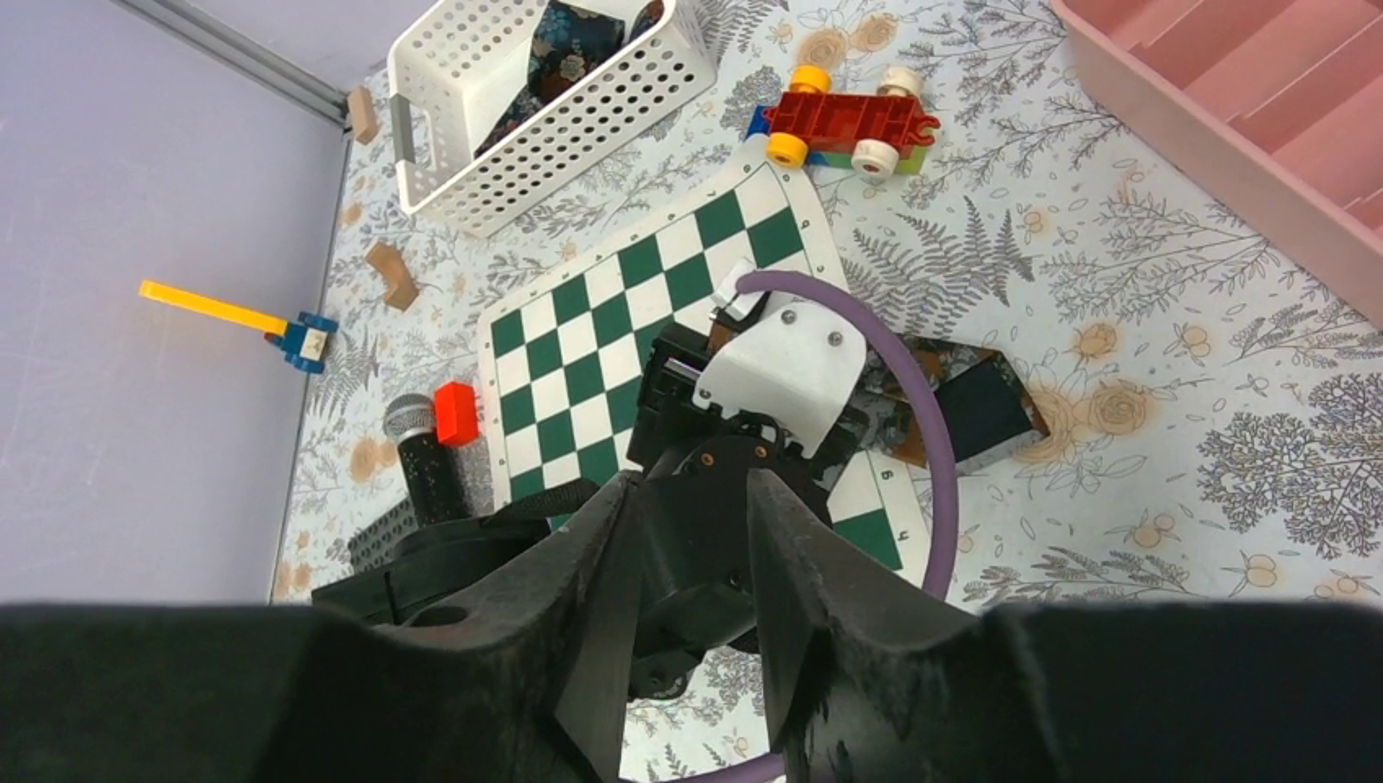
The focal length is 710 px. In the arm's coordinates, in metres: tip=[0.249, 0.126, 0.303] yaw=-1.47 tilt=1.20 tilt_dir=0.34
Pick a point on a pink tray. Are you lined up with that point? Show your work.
Pink tray: at (1241, 80)
Where the gripper would land if it went straight down: (977, 549)
Gap right in the picture ≈ 0.161 m
Gap up in the picture ≈ 0.239 m
Picture right, in the arm's axes = (cos(yaw), sin(yaw)) = (cos(-1.47), sin(-1.47)) = (0.101, -0.995)
Picture up, in the arm's axes = (-sin(yaw), cos(yaw)) = (0.995, 0.101)
Move = gap right × picture right + gap up × picture up = 0.161 × (0.101, -0.995) + 0.239 × (0.995, 0.101) = (0.254, -0.136) m
Target = tip + move = (0.249, 0.126) + (0.254, -0.136) = (0.503, -0.010) m
Length of the move = √(0.254² + (-0.136)²) = 0.288 m
Lined up (within 0.02 m)? 0.288 ≥ 0.02, so no
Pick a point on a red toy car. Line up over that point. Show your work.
Red toy car: at (871, 129)
Where the gripper would land if it went straight down: (977, 549)
Gap right in the picture ≈ -0.030 m
Gap up in the picture ≈ 0.261 m
Picture right, in the arm's axes = (cos(yaw), sin(yaw)) = (cos(-1.47), sin(-1.47)) = (0.101, -0.995)
Picture up, in the arm's axes = (-sin(yaw), cos(yaw)) = (0.995, 0.101)
Move = gap right × picture right + gap up × picture up = -0.030 × (0.101, -0.995) + 0.261 × (0.995, 0.101) = (0.257, 0.056) m
Target = tip + move = (0.249, 0.126) + (0.257, 0.056) = (0.506, 0.182) m
Length of the move = √(0.257² + 0.056²) = 0.263 m
Lined up to begin with (within 0.02 m)? 0.263 ≥ 0.02, so no
